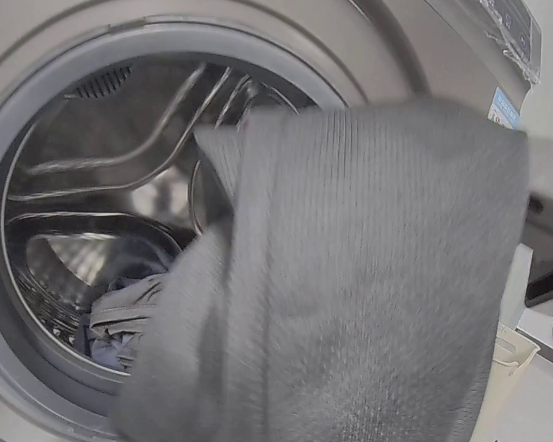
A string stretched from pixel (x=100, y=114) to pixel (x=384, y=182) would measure 44.8 cm.
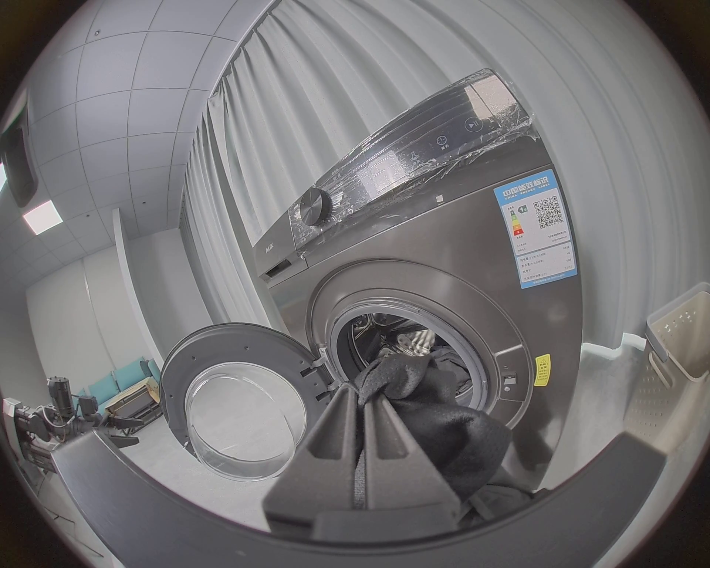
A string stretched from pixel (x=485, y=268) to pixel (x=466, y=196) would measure 8.2 cm.
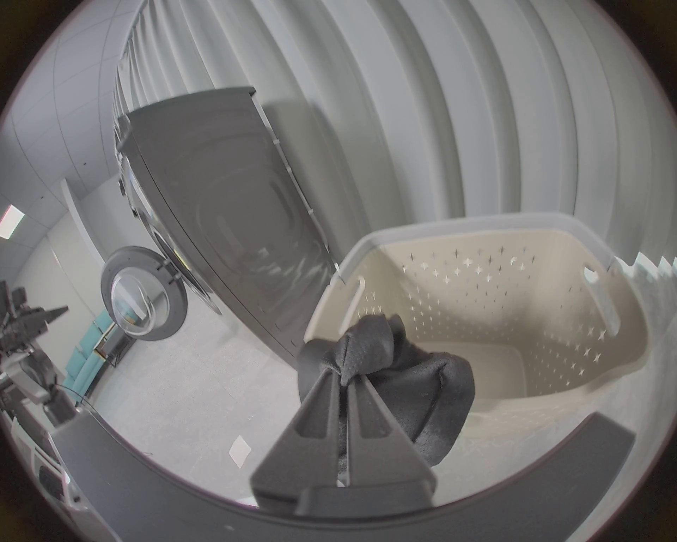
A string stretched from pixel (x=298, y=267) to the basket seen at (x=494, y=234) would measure 50.8 cm.
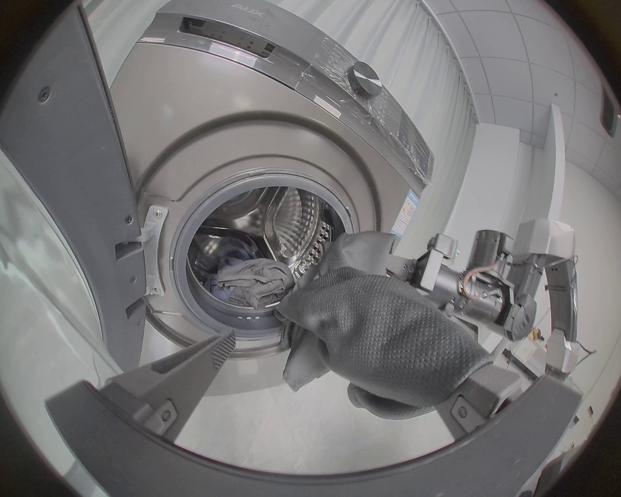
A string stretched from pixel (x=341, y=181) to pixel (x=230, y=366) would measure 45.1 cm.
